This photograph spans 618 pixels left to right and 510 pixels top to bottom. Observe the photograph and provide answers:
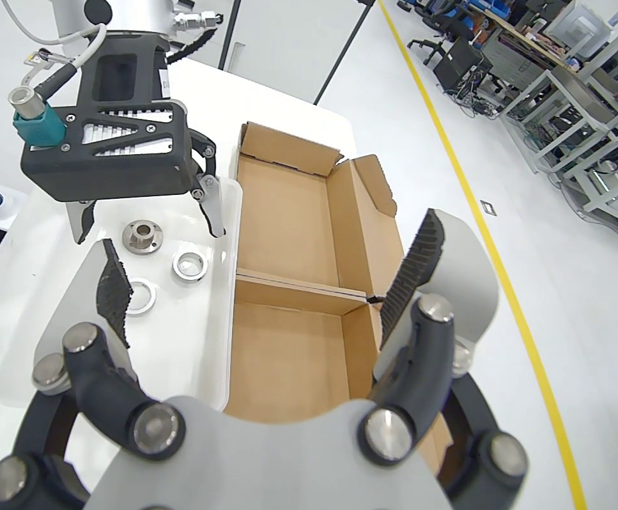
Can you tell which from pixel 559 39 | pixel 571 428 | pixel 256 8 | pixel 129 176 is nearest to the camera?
pixel 129 176

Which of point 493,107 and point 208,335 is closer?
point 208,335

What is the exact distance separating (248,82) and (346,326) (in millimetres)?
632

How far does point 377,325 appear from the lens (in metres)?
0.470

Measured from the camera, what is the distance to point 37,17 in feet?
4.491

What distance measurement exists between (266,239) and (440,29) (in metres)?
5.408

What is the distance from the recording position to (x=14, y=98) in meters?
0.093

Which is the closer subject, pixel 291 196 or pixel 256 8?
pixel 291 196

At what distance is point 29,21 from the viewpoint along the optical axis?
133.3 cm

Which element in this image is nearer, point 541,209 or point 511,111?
point 541,209

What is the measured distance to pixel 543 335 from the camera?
1.926 meters

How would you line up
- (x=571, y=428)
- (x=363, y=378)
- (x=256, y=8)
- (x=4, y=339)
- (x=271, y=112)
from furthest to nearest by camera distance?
(x=571, y=428), (x=256, y=8), (x=271, y=112), (x=363, y=378), (x=4, y=339)

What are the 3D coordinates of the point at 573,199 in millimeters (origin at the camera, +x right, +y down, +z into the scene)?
(2700, -565, 3250)

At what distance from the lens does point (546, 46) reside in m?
3.461

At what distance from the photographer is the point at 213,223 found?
0.239 meters

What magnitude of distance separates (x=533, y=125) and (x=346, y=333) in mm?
4751

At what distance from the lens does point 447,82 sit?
10.877 feet

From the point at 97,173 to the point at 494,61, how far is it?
4.577 meters

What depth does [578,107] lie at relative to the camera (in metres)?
2.960

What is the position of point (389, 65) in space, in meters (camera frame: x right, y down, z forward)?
(0.829, -1.977, 3.092)

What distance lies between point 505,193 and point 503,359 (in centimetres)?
157.3

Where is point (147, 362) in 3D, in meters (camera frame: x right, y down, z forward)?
(-0.198, 0.130, 0.365)

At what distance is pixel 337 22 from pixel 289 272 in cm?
83.5
